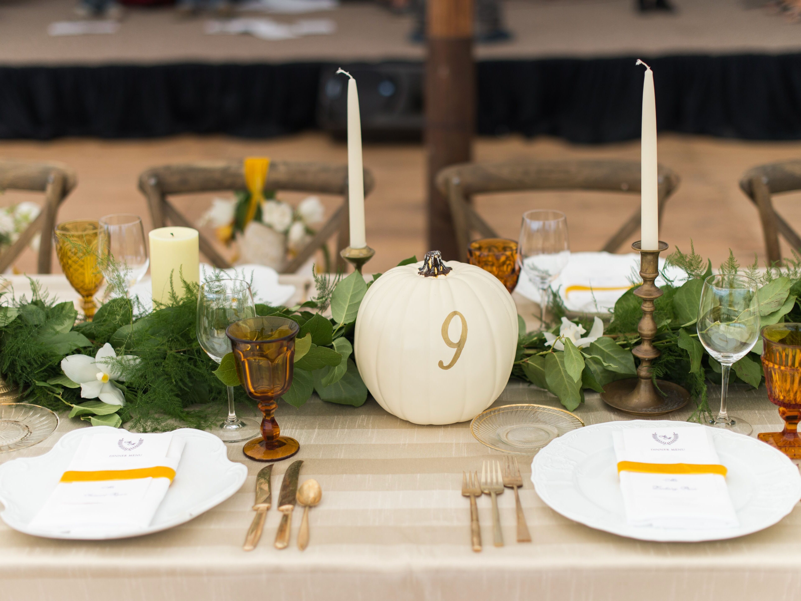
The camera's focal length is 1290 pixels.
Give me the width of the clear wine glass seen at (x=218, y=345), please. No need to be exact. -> Roughly 7 cm.
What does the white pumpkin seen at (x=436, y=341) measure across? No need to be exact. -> Roughly 21 cm.
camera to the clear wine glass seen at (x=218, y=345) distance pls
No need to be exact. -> Roughly 158 cm.
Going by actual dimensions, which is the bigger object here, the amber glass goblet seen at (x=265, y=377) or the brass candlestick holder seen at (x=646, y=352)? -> The brass candlestick holder.
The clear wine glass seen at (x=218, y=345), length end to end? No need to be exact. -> Roughly 20 cm.
